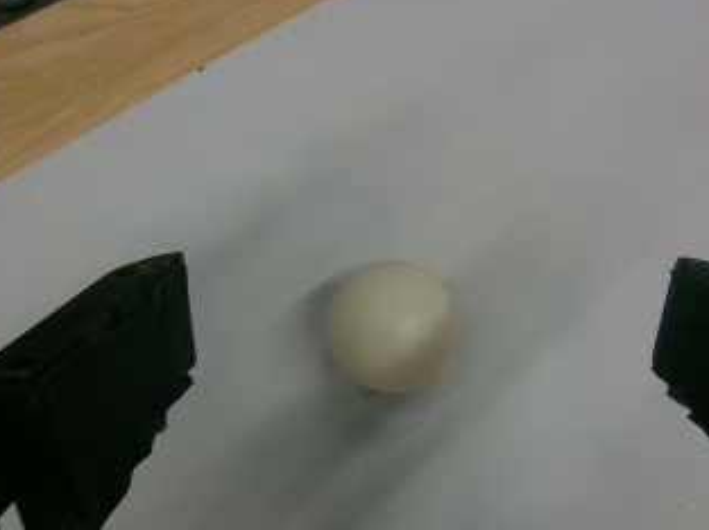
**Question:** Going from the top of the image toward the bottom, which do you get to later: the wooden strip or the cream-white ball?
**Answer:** The cream-white ball.

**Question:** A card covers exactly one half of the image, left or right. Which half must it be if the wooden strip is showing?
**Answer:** Right.

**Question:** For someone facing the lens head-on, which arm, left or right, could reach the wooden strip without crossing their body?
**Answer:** Right.

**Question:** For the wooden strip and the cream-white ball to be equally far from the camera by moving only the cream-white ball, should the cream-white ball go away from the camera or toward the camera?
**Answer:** Away from the camera.

